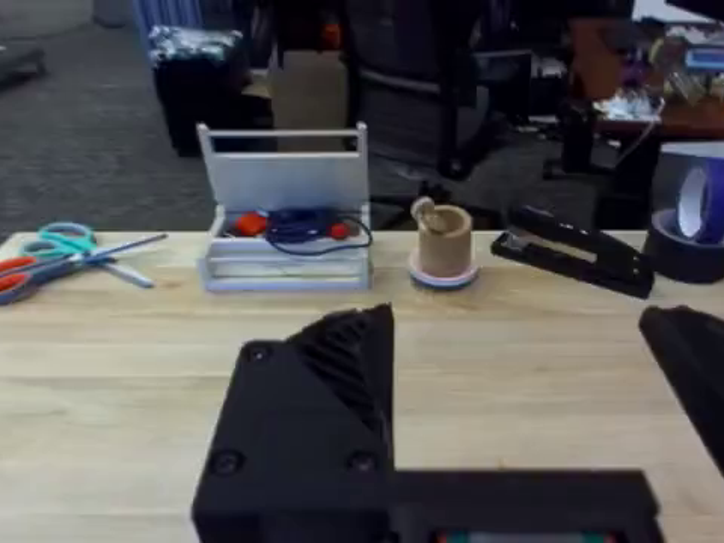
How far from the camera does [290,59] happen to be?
3137mm

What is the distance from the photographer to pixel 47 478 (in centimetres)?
42.6

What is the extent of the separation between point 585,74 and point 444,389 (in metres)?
1.59

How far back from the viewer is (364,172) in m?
0.64

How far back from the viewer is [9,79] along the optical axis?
4.74 meters

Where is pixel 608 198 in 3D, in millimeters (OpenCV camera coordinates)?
(717, -213, 1559)

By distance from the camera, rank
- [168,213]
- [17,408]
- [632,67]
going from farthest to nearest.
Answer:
[168,213] > [632,67] > [17,408]

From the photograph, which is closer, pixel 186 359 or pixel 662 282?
pixel 186 359

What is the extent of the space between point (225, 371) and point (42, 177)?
3106 mm

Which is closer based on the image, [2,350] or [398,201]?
[2,350]

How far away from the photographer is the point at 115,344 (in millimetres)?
555

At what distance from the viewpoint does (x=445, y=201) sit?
2.20m

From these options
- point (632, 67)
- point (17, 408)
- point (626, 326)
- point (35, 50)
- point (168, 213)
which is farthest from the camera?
point (35, 50)

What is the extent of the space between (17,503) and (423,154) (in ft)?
5.73

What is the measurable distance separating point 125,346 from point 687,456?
50.8 centimetres

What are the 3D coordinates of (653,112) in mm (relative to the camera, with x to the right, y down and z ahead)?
(747, -407, 1368)

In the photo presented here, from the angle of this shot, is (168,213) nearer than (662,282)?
No

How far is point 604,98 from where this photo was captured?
1.49m

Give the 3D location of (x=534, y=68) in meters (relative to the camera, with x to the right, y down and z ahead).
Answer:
(1.048, -1.228, 3.282)

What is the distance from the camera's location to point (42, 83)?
4722 mm

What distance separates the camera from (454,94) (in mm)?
1816

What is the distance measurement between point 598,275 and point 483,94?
1.64m

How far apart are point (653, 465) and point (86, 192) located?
3048mm
